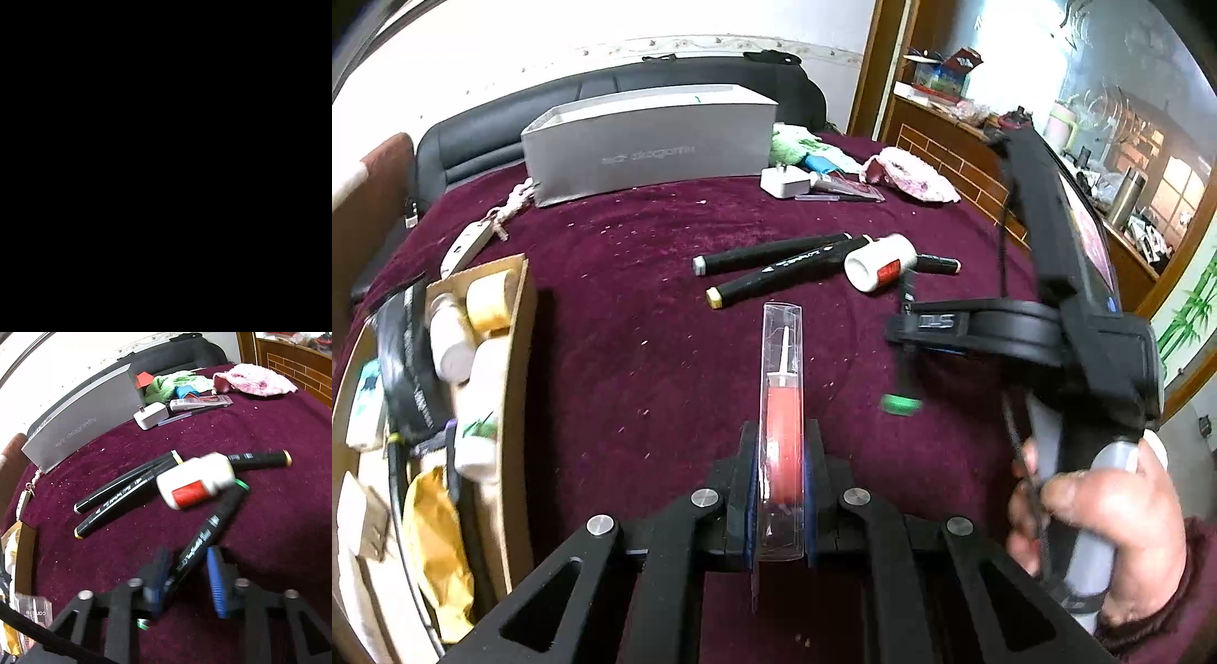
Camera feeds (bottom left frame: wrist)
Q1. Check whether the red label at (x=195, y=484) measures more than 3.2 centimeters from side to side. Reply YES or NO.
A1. NO.

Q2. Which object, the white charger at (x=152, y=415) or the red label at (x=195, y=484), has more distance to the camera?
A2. It would be the white charger.

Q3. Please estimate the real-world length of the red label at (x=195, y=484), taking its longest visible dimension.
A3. around 2.7 centimeters

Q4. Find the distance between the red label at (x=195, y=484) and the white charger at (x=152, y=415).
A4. That's roughly 16.2 centimeters.

